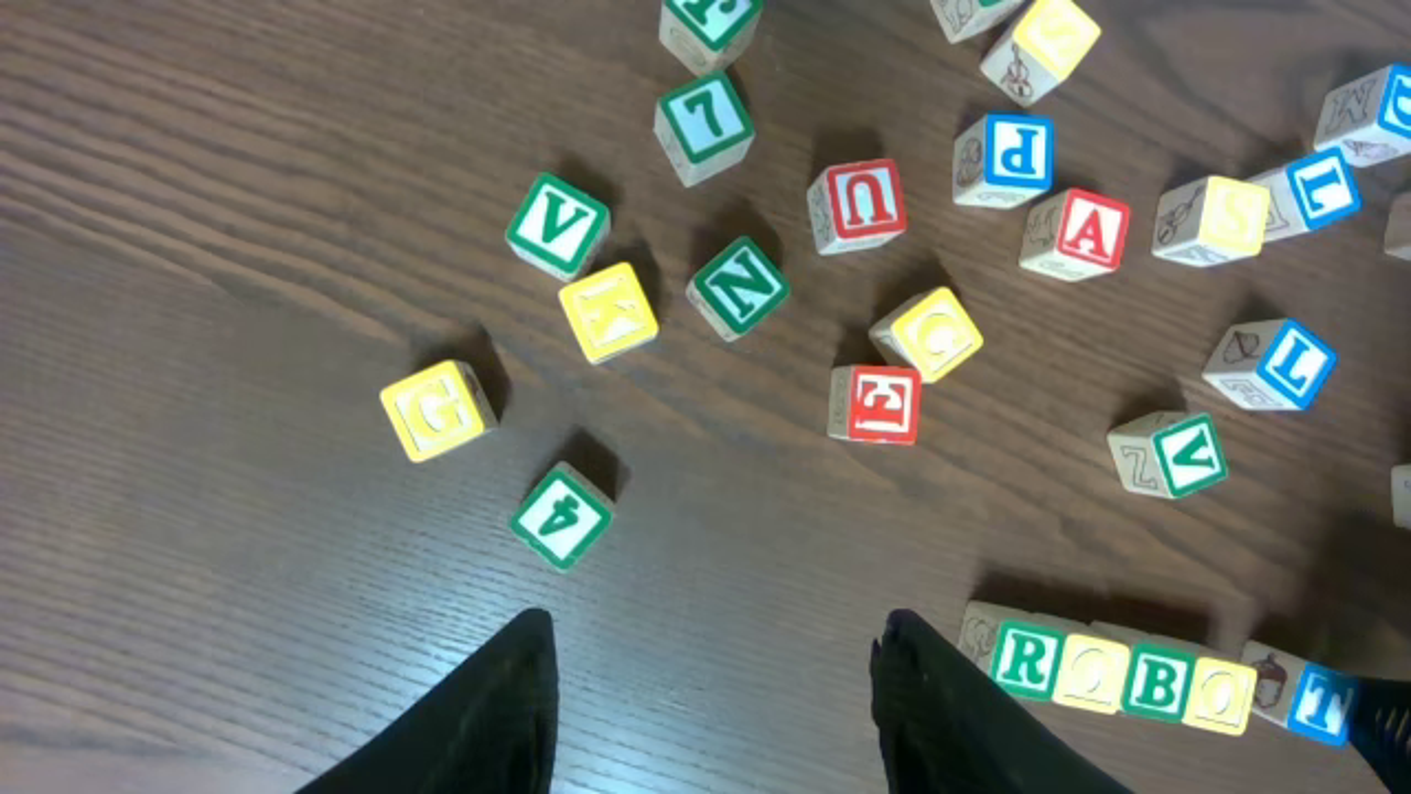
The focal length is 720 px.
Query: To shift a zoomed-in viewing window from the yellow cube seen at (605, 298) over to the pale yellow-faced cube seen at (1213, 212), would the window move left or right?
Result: right
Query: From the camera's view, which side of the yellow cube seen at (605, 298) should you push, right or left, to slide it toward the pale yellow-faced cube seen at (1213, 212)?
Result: left
